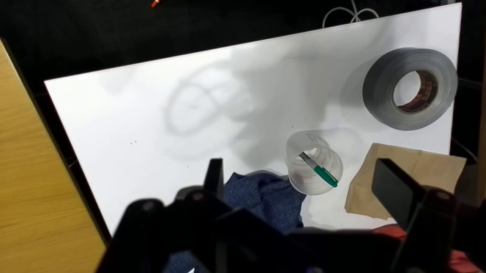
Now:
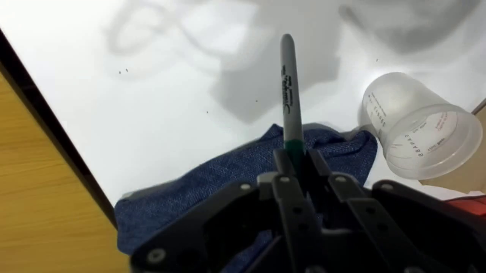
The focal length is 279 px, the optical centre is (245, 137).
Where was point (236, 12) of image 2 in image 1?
[201, 103]
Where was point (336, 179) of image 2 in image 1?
on the gripper
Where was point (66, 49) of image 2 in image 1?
[98, 130]
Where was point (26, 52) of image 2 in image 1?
[73, 134]
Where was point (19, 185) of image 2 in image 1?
[48, 232]
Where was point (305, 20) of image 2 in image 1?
[242, 106]
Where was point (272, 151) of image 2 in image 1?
[232, 189]
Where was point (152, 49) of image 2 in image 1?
[151, 127]
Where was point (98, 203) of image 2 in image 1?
[105, 246]
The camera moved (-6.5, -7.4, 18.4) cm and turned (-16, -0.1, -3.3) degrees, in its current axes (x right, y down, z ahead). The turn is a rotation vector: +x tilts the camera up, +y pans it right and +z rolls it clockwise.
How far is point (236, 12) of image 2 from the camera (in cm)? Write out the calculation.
Match in image 1: (201, 103)
Lens distortion: small
Corrected for the turn = (201, 103) rotated by (16, 0.1, 3.3) degrees = (203, 16)
Disparity in x = 203 - 236 = -33 px
Pixels from centre = 203 - 245 = -42 px
Depth = (focal length · move right - pixels from centre · move ahead) / disparity = (279 · (-6.5) - (-42) · 18.4) / (-33) = (-1813.5 - (-772.8)) / (-33) = -1040.7 / (-33) = 31.5 cm
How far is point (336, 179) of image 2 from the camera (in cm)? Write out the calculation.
Match in image 1: it moves with the camera, so can't triangulate
Depth ≈ 12.7 cm
